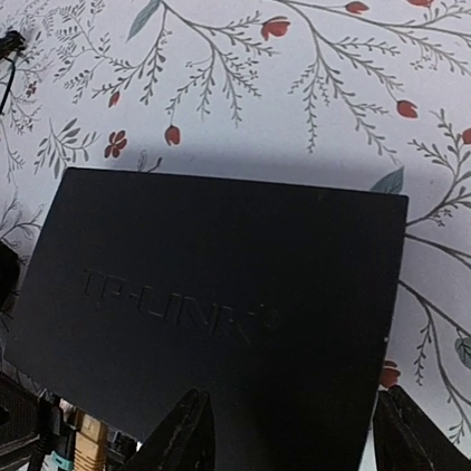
whats the distance to the yellowish plug at 89,461 from the gripper fingers
Round it. Tell me briefly. -> 4 in.
